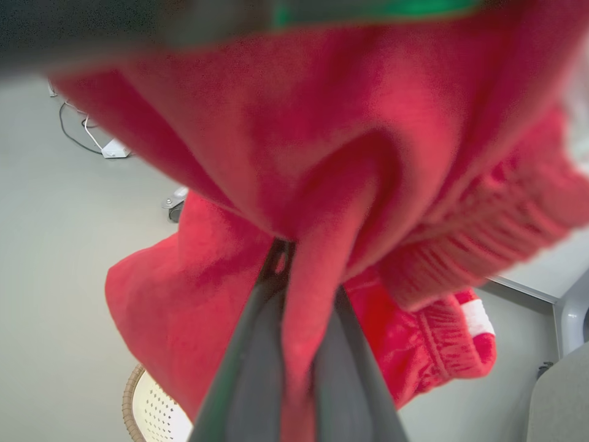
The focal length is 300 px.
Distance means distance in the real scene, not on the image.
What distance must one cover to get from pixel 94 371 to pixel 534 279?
875 millimetres

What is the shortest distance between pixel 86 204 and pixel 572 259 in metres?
1.217

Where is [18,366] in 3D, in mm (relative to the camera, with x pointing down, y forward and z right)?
(276, 554, -525)

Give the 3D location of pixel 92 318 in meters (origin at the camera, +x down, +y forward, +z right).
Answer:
(0.206, 0.632, -0.428)

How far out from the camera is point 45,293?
0.674 meters

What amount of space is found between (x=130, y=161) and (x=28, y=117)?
2.558 ft

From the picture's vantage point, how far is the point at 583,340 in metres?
0.525

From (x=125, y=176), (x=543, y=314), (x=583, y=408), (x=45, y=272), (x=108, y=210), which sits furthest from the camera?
(x=125, y=176)

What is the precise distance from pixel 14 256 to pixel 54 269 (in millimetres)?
138

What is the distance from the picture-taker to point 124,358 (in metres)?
0.570

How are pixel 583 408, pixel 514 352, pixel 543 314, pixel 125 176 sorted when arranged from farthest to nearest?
pixel 125 176
pixel 543 314
pixel 514 352
pixel 583 408

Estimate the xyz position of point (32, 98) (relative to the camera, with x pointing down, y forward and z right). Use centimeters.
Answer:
(-65.5, 156.4, -140.4)

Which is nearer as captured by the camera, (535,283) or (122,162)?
(535,283)

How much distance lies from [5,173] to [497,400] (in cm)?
156.3

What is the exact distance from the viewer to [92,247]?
0.783m

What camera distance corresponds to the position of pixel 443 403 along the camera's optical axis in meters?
0.515

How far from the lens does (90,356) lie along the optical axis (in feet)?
1.877

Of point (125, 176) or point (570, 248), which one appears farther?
point (125, 176)

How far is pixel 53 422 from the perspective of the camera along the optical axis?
488 millimetres

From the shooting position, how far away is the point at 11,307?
0.646 metres

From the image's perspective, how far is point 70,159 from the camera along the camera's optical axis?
110.9 cm

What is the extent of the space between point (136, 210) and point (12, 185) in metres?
0.490

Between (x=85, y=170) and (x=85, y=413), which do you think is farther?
(x=85, y=170)
